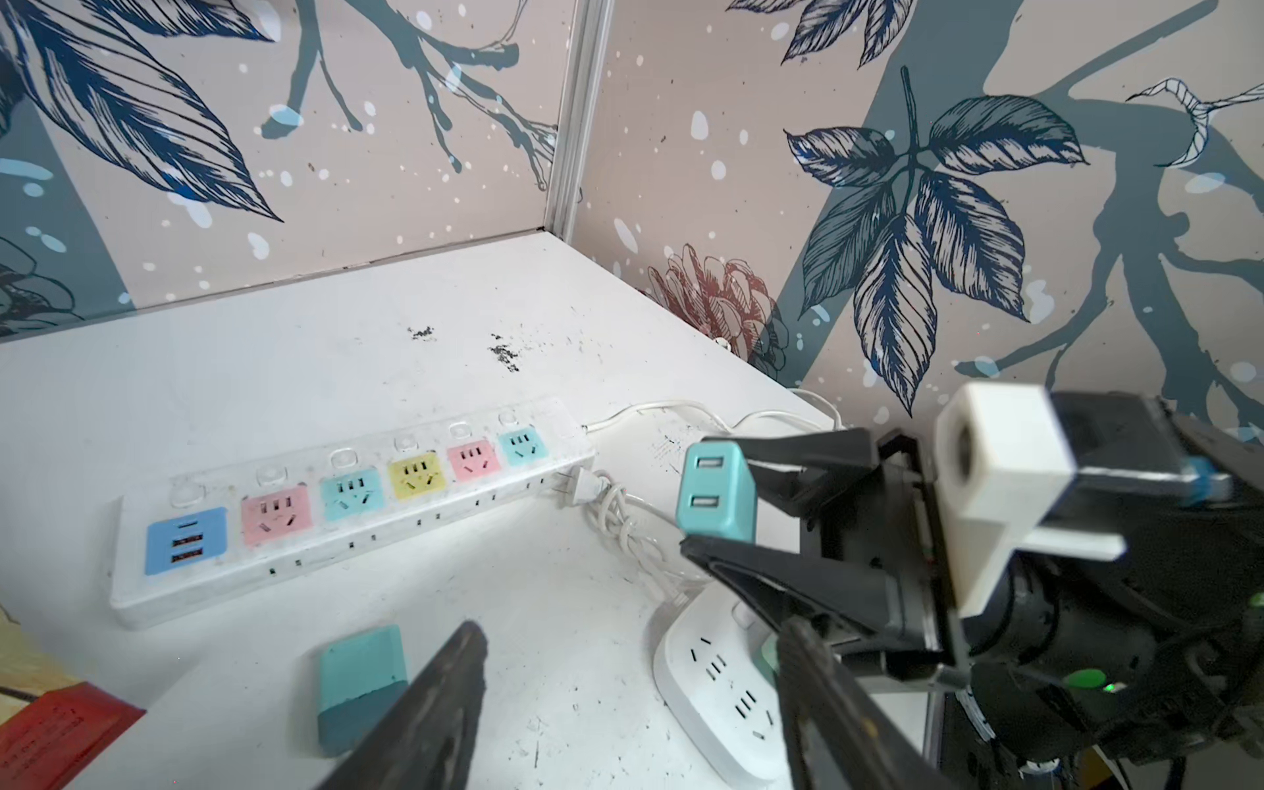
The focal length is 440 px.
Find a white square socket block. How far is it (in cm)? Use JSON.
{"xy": [151, 596], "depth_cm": 23.5}
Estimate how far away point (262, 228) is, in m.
0.490
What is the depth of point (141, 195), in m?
0.406
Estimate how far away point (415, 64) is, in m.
0.530
